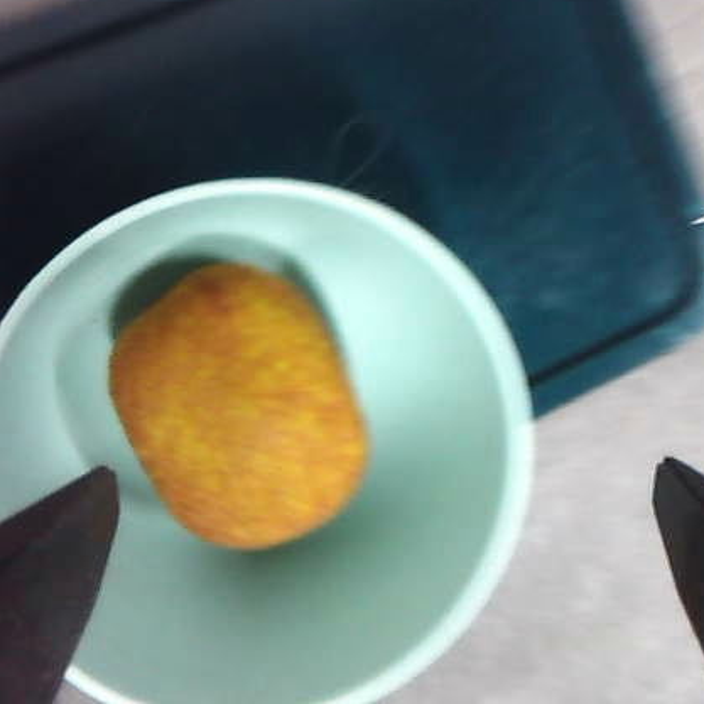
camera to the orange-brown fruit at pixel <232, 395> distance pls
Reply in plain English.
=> Somewhere near 0.18 m.
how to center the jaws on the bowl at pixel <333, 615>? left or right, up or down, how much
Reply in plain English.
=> 0.02 m left and 0.07 m down, then it's aligned.
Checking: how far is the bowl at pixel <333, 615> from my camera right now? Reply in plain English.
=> Somewhere near 0.19 m.
